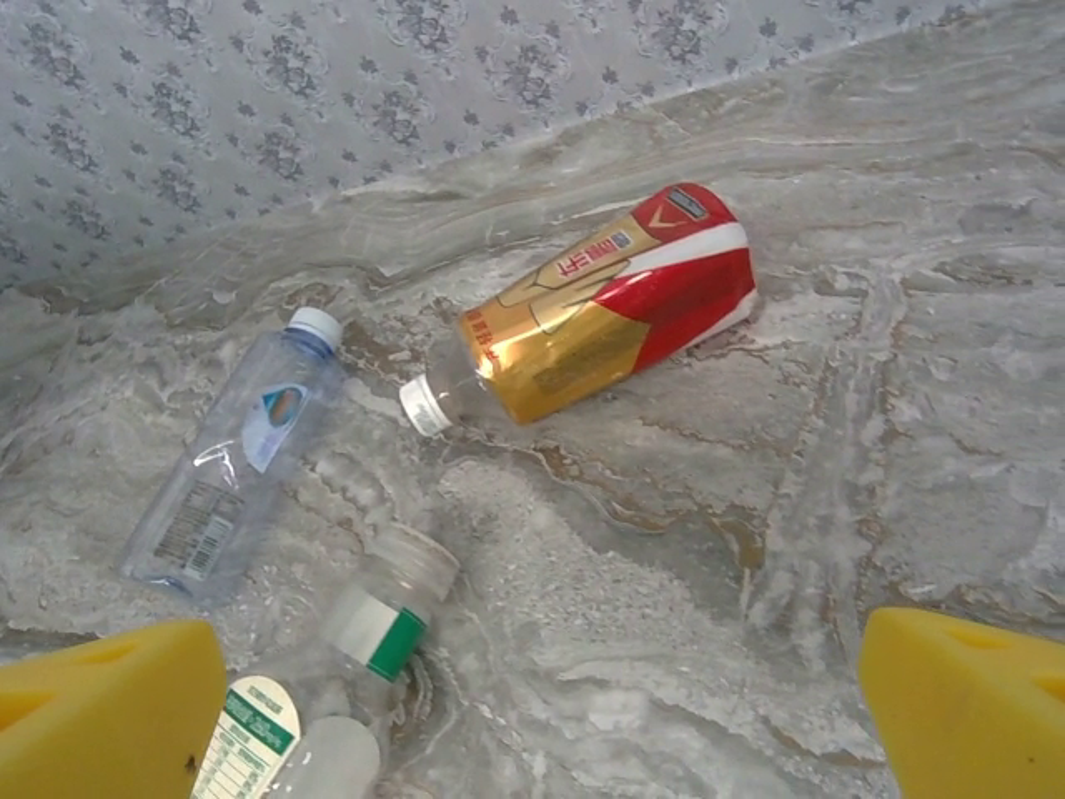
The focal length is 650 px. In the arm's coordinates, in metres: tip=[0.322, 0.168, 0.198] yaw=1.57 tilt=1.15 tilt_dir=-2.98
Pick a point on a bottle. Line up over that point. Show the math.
Bottle: pixel (659, 282)
Spot straight below the gripper: below the image
Offset right in the image ≈ 0.018 m
Offset up in the image ≈ 0.197 m
Image right, in the arm's axes = (cos(yaw), sin(yaw)) = (cos(1.57), sin(1.57)) = (0.001, 1.000)
Image up, in the arm's axes = (-sin(yaw), cos(yaw)) = (-1.000, 0.001)
Move = offset right × image right + offset up × image up = 0.018 × (0.001, 1.000) + 0.197 × (-1.000, 0.001) = (-0.197, 0.018) m
New position = tip + move = (0.322, 0.168) + (-0.197, 0.018) = (0.125, 0.186) m
Length of the move = √((-0.197)² + 0.018²) = 0.198 m
Already lined up (within 0.02 m)? 0.198 ≥ 0.02, so no
